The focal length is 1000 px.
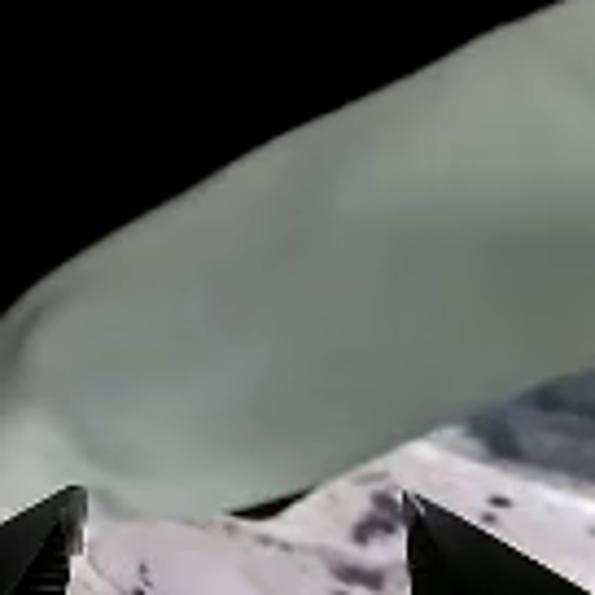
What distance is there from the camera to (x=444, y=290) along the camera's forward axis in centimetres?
15.7

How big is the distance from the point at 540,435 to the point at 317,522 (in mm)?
48

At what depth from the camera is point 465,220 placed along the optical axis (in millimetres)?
152

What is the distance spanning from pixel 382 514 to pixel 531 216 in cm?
6.1

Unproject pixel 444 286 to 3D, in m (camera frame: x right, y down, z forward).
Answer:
(0.022, -0.002, 0.156)

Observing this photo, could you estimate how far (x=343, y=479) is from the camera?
7.11 inches

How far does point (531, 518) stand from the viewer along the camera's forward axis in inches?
6.51

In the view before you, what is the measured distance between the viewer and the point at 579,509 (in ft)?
0.528

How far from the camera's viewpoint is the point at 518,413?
16.1 cm

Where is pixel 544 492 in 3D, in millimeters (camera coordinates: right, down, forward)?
(40, 32, 163)

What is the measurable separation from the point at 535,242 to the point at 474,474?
42mm

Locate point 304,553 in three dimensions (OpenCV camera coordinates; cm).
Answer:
(0.1, 4.9, 19.0)

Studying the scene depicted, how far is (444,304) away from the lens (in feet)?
0.516

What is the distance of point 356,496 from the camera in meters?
0.180

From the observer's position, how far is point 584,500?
0.526 feet

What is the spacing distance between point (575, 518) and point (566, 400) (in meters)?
0.021

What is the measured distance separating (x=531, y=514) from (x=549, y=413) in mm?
19
